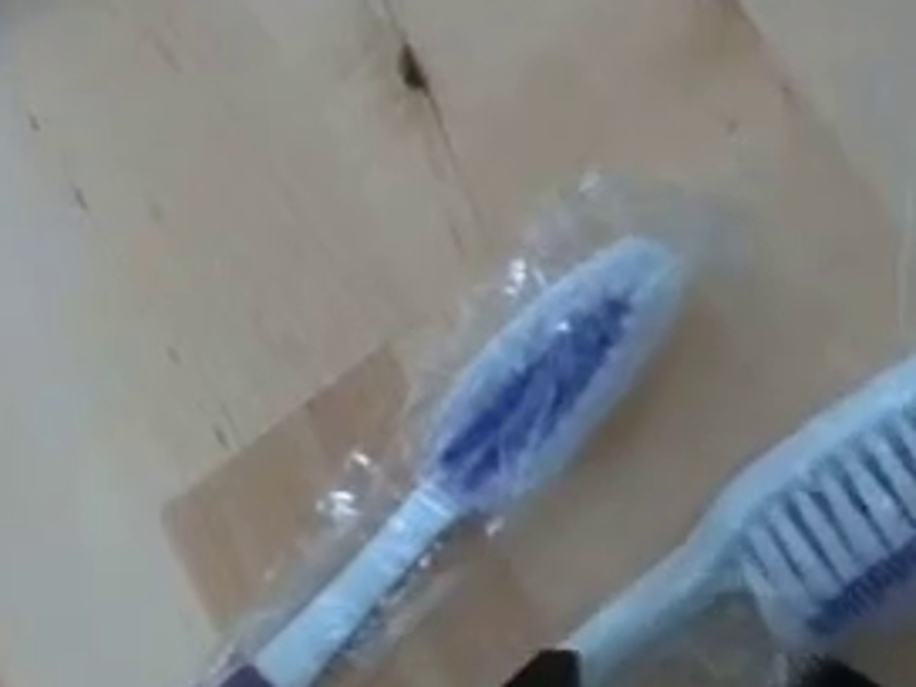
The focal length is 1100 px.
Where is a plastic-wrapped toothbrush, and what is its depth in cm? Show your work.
Pixel: (843, 527)
Edges: (758, 462), (860, 620)
Span in the image = √((860 - 758)² + (620 - 462)²) = 188 px
Physical span ≈ 1.8 cm
Distance = focal length · physical span / span in the image = 1100 · 1.8 / 188 = 10.5 cm
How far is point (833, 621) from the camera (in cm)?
10.2
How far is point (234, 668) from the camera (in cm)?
13.2
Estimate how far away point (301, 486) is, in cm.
12.8
